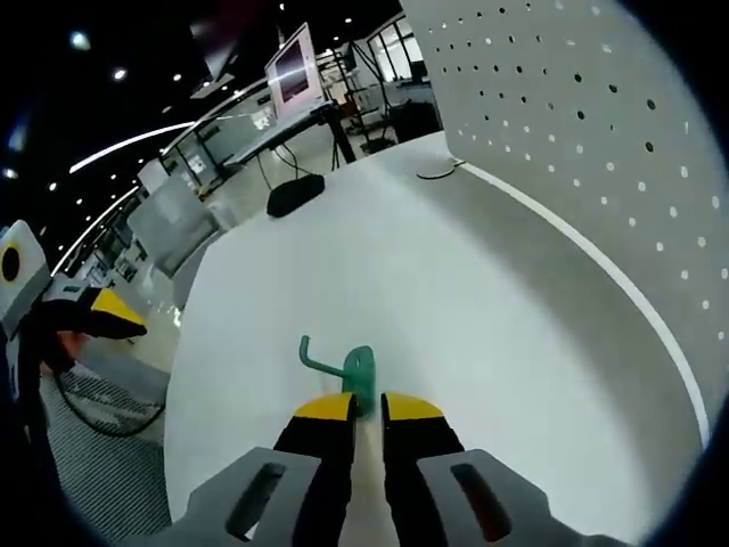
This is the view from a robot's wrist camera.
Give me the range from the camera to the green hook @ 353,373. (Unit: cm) 12.9cm
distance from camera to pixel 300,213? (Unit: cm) 31.9cm
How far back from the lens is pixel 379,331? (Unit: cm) 15.5cm
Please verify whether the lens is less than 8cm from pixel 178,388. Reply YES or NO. NO
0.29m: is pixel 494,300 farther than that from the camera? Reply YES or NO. NO
